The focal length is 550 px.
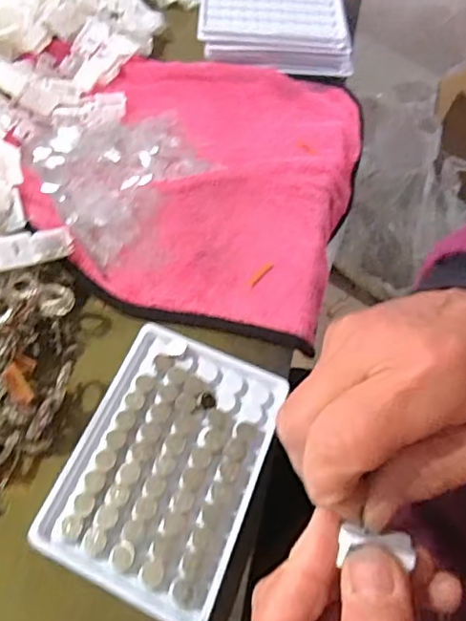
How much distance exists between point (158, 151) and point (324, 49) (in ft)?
0.604

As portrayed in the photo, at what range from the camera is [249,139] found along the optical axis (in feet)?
1.465

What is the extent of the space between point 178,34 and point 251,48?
0.104m

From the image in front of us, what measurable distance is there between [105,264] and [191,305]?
0.066 meters

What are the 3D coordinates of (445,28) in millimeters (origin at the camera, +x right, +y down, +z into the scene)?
(665, -894, 1683)

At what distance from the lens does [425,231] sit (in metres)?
1.128

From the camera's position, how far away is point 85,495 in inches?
11.64

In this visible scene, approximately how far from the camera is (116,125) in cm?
43.1

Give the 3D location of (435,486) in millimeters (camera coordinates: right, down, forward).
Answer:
(74, 62, 229)

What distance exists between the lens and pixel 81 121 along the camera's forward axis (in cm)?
43.3

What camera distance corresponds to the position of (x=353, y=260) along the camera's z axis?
119.3 cm

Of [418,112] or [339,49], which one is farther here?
[418,112]

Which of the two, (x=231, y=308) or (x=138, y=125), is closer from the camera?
(x=231, y=308)

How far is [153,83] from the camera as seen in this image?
0.465m

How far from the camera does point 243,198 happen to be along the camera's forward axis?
41.2cm

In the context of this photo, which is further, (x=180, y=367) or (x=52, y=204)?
(x=52, y=204)

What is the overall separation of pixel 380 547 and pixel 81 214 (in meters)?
0.276

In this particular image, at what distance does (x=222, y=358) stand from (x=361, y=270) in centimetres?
90.2

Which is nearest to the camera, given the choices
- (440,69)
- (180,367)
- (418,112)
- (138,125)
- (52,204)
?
(180,367)

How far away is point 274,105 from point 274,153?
6.1 centimetres

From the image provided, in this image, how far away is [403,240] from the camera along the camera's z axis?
114.5 cm

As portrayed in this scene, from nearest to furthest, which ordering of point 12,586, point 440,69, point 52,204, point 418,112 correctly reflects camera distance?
point 12,586
point 52,204
point 418,112
point 440,69

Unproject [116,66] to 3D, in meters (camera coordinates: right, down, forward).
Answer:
(-0.104, -0.218, 0.457)
